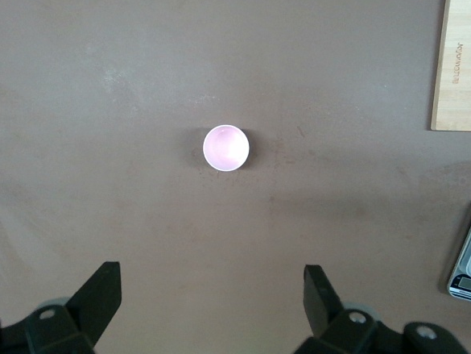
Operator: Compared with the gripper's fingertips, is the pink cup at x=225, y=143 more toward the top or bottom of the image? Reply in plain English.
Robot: The pink cup at x=225, y=143 is nearer the top of the image than the gripper's fingertips.
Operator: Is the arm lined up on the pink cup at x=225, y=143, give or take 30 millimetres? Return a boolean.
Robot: false
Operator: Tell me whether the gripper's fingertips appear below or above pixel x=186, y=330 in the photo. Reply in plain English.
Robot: The gripper's fingertips appear above pixel x=186, y=330 in the photo.
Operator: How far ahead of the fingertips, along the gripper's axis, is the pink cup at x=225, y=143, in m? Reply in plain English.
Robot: Depth-wise, along the approach, the pink cup at x=225, y=143 lies in front of the fingers by 0.437 metres.
